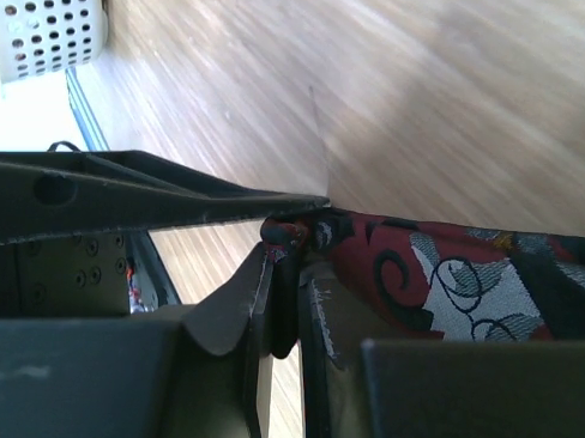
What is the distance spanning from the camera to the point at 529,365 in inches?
1.29

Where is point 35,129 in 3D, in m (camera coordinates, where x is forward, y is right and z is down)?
(0.678, -0.376, -0.131)

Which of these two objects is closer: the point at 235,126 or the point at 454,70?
the point at 454,70

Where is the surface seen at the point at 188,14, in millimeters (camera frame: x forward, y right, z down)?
(221, -50, -98)

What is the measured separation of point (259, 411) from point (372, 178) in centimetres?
7.5

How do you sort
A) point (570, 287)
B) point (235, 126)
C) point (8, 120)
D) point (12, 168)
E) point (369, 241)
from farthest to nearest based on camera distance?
point (8, 120)
point (235, 126)
point (369, 241)
point (12, 168)
point (570, 287)

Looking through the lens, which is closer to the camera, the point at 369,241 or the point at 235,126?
the point at 369,241

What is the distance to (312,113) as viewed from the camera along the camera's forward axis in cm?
15.2

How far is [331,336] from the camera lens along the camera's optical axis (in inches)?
3.02

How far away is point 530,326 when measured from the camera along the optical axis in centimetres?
9.4

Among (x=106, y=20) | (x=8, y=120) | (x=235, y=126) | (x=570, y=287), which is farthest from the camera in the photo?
(x=8, y=120)

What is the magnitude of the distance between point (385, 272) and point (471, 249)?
29 millimetres

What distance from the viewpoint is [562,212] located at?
8.8 cm

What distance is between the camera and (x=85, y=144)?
61.9cm

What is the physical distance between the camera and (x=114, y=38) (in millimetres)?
359

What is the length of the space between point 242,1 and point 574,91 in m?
0.129

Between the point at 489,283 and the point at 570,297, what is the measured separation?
1.8cm

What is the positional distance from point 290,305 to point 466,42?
75 millimetres

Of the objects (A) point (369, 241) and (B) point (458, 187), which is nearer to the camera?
(B) point (458, 187)

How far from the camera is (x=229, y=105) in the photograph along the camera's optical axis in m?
0.205

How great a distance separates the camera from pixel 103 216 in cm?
11.8

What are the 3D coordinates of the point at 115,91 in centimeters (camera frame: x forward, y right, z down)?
(39.6, -15.1, -10.9)

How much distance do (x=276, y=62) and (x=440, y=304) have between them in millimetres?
99
